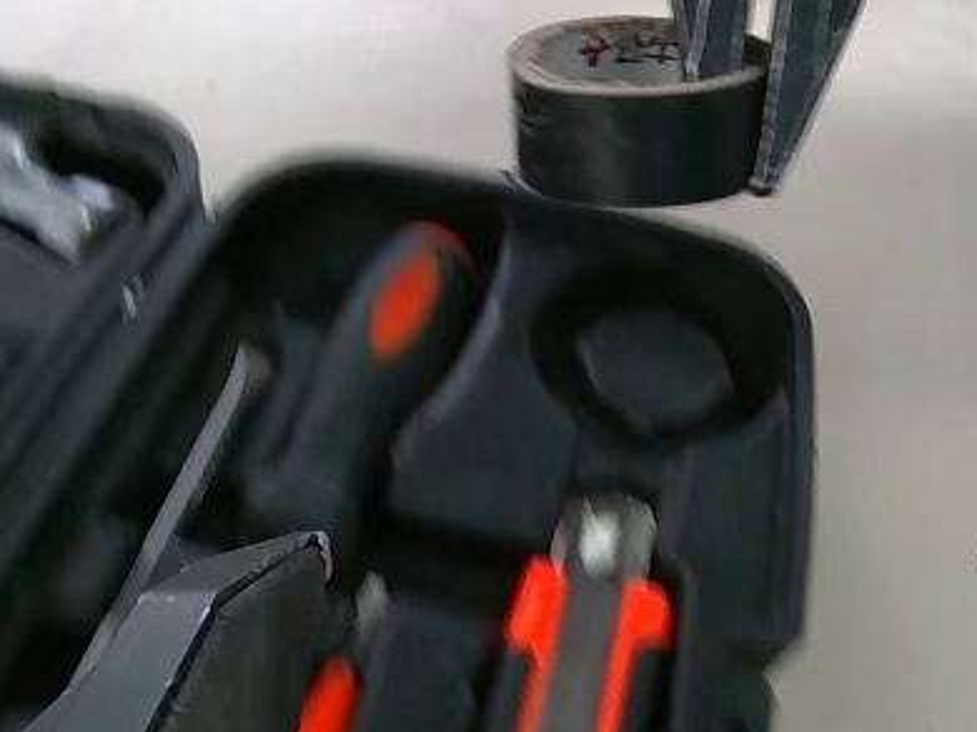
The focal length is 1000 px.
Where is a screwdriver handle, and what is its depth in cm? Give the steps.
Position in the image: (399, 324)
Endpoints: (319, 364), (408, 410)
Apparent span = sqrt((408 - 319)^2 + (410 - 364)^2) = 100 px
Actual span ≈ 2.2 cm
Depth = focal length * actual span / apparent span = 1000 * 2.2 / 100 = 22.0 cm
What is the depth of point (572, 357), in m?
0.226
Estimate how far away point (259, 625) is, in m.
0.083
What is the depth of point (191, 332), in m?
0.217
